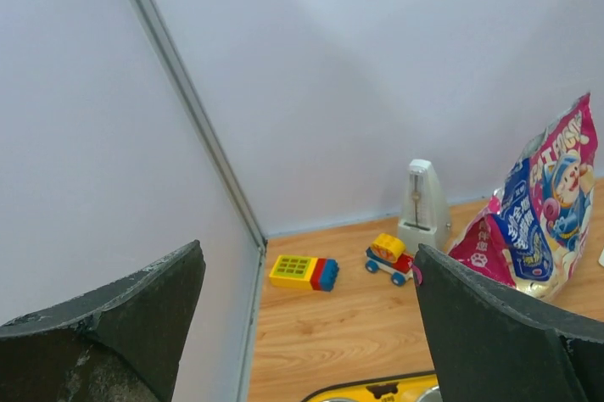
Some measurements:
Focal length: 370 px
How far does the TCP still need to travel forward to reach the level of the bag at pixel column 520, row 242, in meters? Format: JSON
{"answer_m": 0.186}
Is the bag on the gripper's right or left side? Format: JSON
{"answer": "right"}
